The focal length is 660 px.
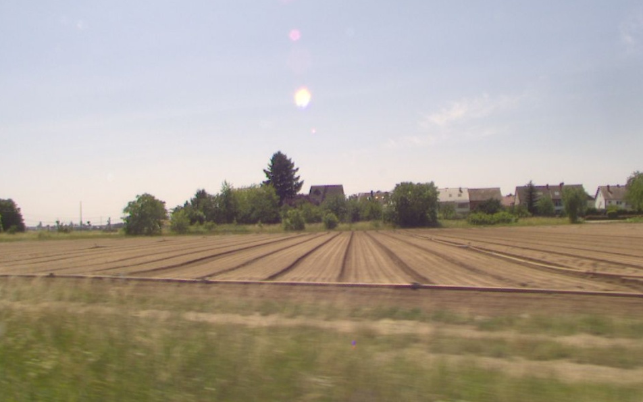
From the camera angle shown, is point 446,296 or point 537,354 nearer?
point 537,354

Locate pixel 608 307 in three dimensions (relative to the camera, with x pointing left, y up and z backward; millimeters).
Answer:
(-4515, -1621, -10319)

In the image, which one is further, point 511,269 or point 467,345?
point 511,269

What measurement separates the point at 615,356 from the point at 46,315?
20.9ft

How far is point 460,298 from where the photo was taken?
12.3 m

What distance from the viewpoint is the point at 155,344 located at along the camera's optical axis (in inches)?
238

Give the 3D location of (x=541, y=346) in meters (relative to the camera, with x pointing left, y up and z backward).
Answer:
(-2.39, -1.52, -7.12)

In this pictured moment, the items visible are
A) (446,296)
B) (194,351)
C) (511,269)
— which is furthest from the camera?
(511,269)

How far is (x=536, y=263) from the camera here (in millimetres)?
23488

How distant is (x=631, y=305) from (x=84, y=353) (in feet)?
30.0

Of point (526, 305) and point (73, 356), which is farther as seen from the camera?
point (526, 305)

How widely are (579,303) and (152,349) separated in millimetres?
8261

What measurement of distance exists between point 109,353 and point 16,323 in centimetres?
224

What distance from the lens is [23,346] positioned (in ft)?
21.8

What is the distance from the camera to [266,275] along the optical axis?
19628 millimetres

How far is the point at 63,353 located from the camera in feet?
20.9

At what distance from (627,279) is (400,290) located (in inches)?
255

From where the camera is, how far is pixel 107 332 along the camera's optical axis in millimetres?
6361

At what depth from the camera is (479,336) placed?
26.1ft

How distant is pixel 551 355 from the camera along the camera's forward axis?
6.84m

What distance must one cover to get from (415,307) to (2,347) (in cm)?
630

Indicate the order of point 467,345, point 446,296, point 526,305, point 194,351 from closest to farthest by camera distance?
point 194,351 → point 467,345 → point 526,305 → point 446,296

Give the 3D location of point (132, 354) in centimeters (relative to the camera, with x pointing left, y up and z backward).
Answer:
(170, -133, -593)
